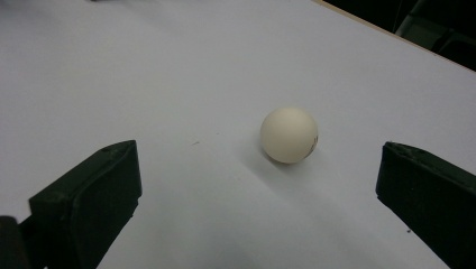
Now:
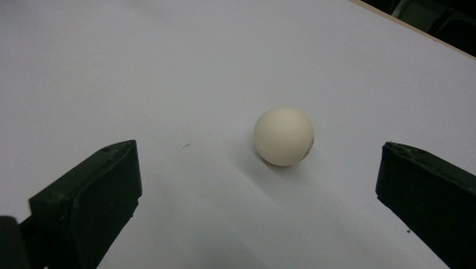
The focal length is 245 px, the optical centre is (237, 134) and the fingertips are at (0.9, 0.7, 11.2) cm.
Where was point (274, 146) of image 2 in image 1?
[280, 143]
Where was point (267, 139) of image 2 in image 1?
[273, 136]
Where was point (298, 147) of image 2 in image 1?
[302, 143]
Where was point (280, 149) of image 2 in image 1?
[285, 146]
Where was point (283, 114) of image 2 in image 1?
[288, 113]
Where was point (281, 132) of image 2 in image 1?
[286, 128]
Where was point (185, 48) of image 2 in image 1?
[194, 57]
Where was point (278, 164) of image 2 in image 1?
[284, 161]
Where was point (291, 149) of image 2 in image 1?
[296, 146]
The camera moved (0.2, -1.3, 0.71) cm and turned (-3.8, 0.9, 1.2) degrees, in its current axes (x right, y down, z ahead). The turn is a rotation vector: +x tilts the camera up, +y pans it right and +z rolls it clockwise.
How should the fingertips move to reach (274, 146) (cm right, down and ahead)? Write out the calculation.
In image 1: (280, 143)
Lens distortion: small
With the camera's turn undone = (280, 143) rotated by (3.8, -0.9, -1.2) degrees = (276, 126)
Parallax in y = 126 - 146 = -20 px
Pixels from centre = 126 - 134 = -8 px
Depth = (focal length * move down - pixels from centre * move ahead) / parallax = (245 * (-1.3) - (-8) * 0.71) / (-20) = (-318.5 - (-5.68)) / (-20) = -312.82 / (-20) = 15.6 cm
Right of the camera = (x - centre x) * depth / focal length = (274 - 237) * 15.6 / 245 = 2.4 cm
Down from the camera = (y - centre y) * depth / focal length = (146 - 134) * 15.6 / 245 = 0.8 cm
From the fingertips = (right, down, depth) - fingertips = (2.4, 0.8, 15.6) - (0.9, 0.7, 11.2) = (1.5, 0.1, 4.4) cm
Would closing now pinch that exact spot? no
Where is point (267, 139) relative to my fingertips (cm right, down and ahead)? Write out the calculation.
In image 1: (273, 136)
Lens distortion: small
With the camera's turn undone = (273, 136) rotated by (3.8, -0.9, -1.2) degrees = (269, 119)
Parallax in y = 119 - 139 = -20 px
Pixels from centre = 119 - 134 = -15 px
Depth = (focal length * move down - pixels from centre * move ahead) / parallax = (245 * (-1.3) - (-15) * 0.71) / (-20) = (-318.5 - (-10.65)) / (-20) = -307.85 / (-20) = 15.4 cm
Right of the camera = (x - centre x) * depth / focal length = (267 - 237) * 15.4 / 245 = 1.9 cm
Down from the camera = (y - centre y) * depth / focal length = (139 - 134) * 15.4 / 245 = 0.3 cm
From the fingertips = (right, down, depth) - fingertips = (1.9, 0.3, 15.4) - (0.9, 0.7, 11.2) = (1.0, -0.4, 4.2) cm
Would closing now pinch that exact spot? no
